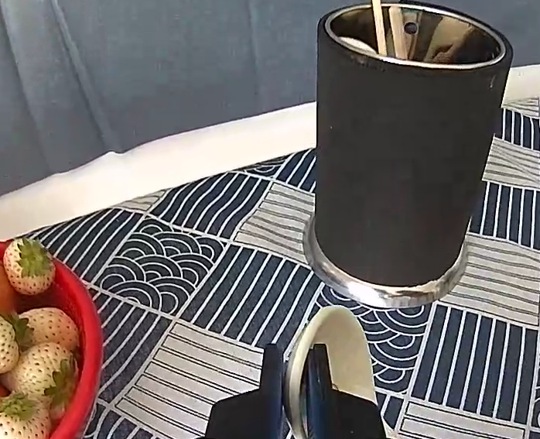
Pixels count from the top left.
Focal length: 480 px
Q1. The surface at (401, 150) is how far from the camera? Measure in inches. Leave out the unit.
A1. 9.0

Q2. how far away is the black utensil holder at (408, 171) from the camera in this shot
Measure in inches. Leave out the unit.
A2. 9.3

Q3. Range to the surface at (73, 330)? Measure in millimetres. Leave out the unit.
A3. 227

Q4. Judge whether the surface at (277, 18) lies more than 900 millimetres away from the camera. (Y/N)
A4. N

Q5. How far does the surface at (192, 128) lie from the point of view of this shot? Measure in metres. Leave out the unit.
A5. 0.451

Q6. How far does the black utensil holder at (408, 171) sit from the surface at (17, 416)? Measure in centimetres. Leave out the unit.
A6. 21.7

